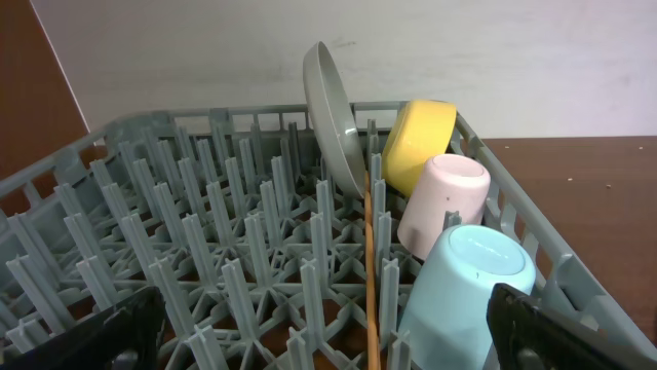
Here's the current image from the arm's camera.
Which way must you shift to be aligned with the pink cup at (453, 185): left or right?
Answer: Right.
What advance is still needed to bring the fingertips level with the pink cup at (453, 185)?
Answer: 17.7 centimeters.
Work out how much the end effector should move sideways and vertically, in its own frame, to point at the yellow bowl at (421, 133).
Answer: 9.2 centimeters to the right; 2.7 centimeters down.
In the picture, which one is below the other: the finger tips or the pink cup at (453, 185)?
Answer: The finger tips.
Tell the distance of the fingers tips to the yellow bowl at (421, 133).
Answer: 27.0 centimeters.
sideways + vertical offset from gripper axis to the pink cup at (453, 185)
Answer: 10.2 centimeters to the right; 4.8 centimeters down.
